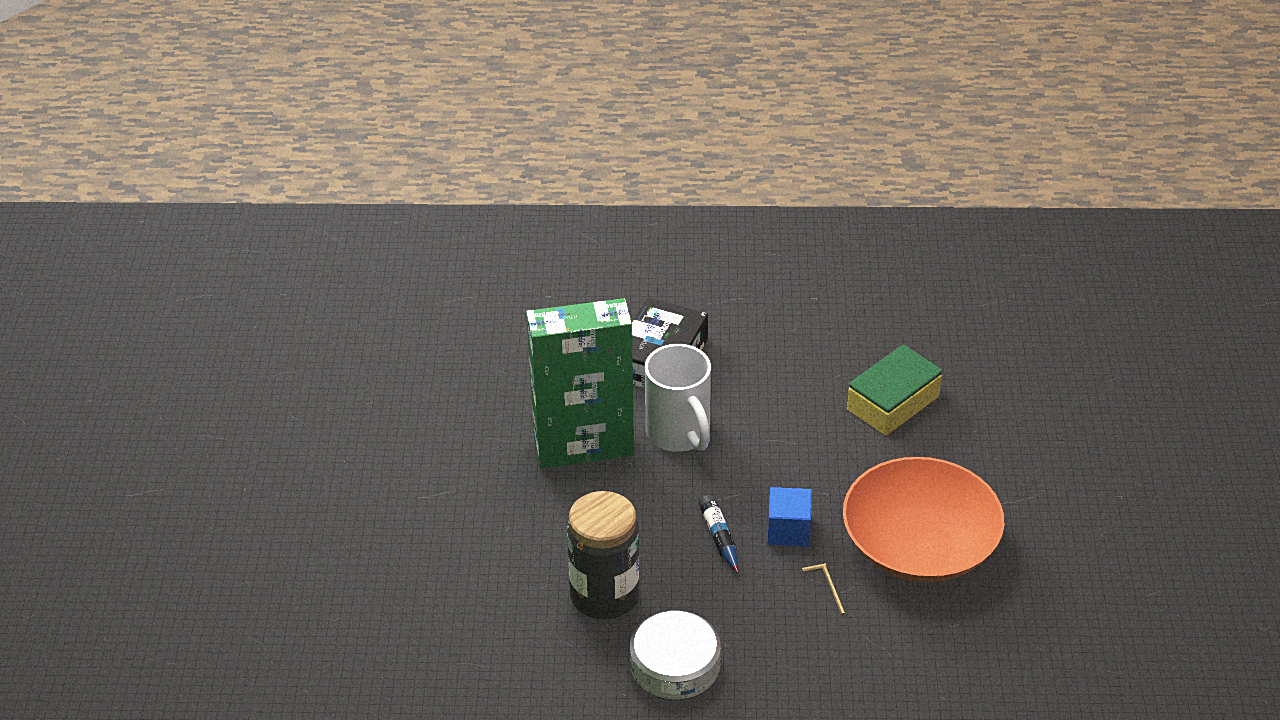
Need the closer of the jar at pixel (x=603, y=555) and point (x=708, y=9) to the camera. -> jar at pixel (x=603, y=555)
What's the camera depth reading for the box at pixel (x=581, y=382) (feet)? Number only. -> 7.1
Say the depth of point (x=534, y=401). (Unit: feet) Number only. -> 7.2
Looking at this photo, what's the depth of point (x=941, y=635) (feet)? Number only. -> 6.8
Depth estimate for the sponge at pixel (x=894, y=389), please. (Unit: feet) Number only. -> 7.4
Depth reading at point (x=329, y=626) (feet)? Number only. -> 6.8
Range to the can at pixel (x=675, y=655) (feet)? Number only. -> 6.6
Work out how far point (x=898, y=550) is from the camera's viewpoint. (Unit: feet) Number only. -> 7.0
